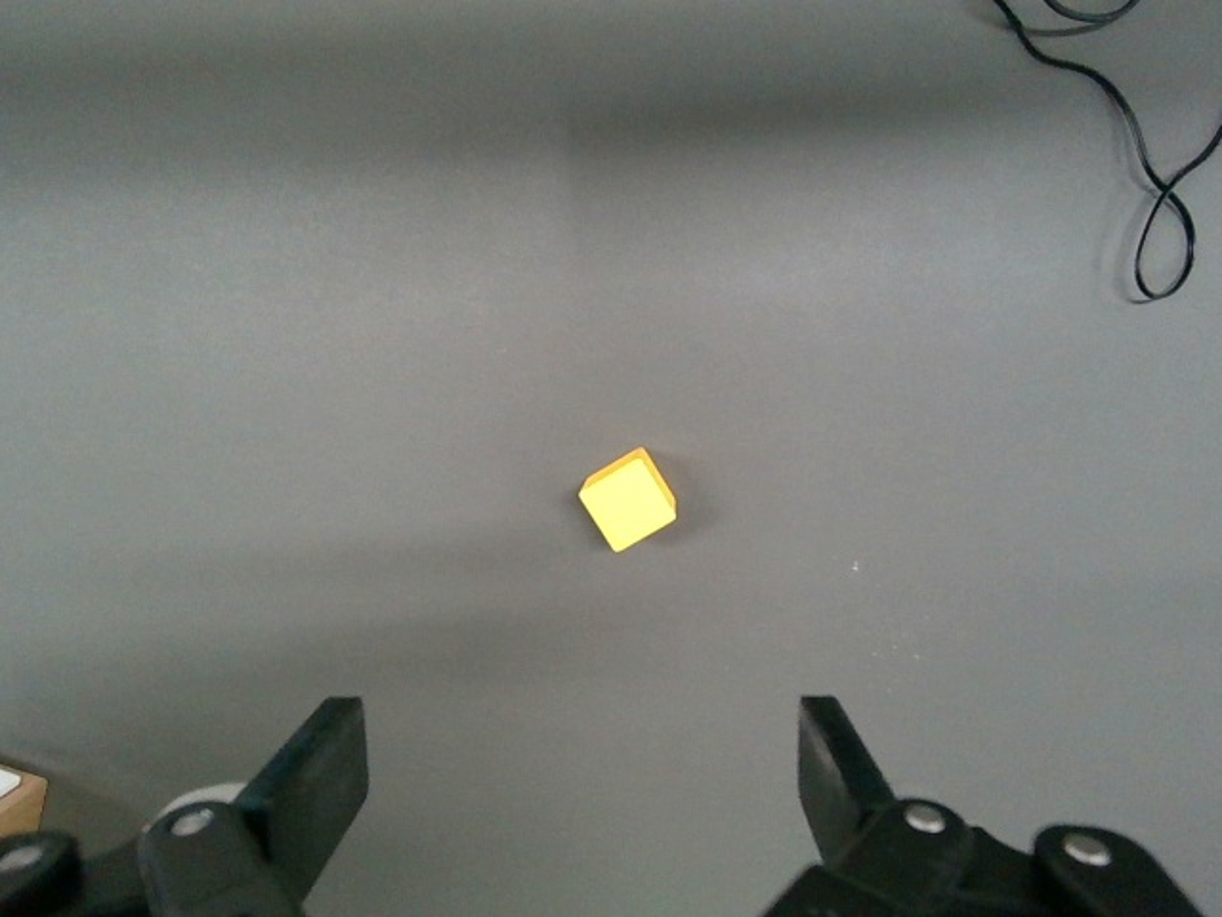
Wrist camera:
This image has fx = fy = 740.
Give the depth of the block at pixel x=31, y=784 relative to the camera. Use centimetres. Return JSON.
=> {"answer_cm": 62.3}
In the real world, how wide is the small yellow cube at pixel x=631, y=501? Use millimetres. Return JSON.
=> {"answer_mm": 55}
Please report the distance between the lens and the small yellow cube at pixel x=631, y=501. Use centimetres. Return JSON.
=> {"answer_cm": 51.6}
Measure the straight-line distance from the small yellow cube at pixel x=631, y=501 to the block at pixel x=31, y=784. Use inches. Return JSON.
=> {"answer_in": 22.6}
